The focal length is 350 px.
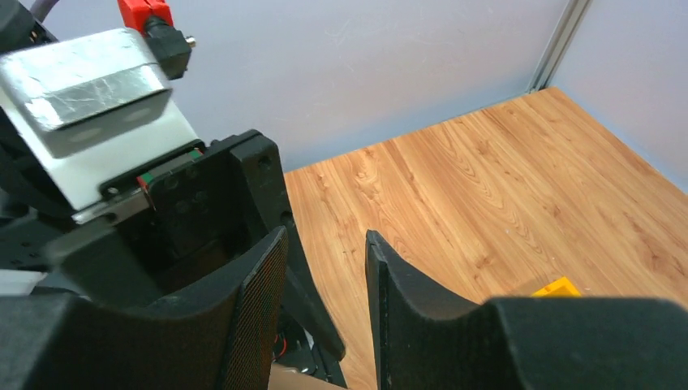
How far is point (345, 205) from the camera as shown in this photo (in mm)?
666

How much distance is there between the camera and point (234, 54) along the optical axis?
0.525 metres

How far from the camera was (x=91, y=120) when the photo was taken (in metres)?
0.108

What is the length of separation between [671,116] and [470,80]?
362mm

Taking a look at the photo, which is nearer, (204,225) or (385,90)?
(204,225)

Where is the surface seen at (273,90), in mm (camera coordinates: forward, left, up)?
(600, 117, 176)

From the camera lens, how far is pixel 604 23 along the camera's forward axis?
687 millimetres

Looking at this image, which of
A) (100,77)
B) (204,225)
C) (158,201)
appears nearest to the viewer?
(100,77)

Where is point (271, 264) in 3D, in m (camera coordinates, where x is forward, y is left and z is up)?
(0.114, 0.023, -0.023)

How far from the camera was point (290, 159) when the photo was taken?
0.740 metres

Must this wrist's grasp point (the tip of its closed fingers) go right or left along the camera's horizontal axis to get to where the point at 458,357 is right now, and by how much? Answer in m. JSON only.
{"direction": "right", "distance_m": 0.021}

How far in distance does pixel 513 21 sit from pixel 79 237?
0.792 meters

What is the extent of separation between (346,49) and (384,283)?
1.857 feet

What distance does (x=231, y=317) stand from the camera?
0.240 ft

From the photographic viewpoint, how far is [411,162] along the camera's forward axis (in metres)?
0.718

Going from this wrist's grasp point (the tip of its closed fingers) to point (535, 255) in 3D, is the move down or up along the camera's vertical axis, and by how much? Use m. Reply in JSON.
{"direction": "down", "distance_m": 0.086}

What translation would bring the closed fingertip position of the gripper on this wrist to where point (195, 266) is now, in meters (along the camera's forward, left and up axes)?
(0.027, 0.068, -0.018)

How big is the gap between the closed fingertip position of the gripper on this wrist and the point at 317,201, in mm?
525

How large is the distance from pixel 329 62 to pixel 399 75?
0.156m

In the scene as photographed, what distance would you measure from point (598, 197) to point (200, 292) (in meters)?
0.765

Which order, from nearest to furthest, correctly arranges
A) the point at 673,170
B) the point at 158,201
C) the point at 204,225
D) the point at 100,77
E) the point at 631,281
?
the point at 100,77 < the point at 158,201 < the point at 204,225 < the point at 631,281 < the point at 673,170

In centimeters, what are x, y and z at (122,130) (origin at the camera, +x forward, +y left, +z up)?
(12.9, 8.2, 2.3)

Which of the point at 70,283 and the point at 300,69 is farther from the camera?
the point at 300,69

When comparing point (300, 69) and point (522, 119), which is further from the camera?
point (522, 119)

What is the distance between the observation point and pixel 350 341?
524mm

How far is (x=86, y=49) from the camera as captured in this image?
0.350 feet

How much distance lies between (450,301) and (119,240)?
119 millimetres
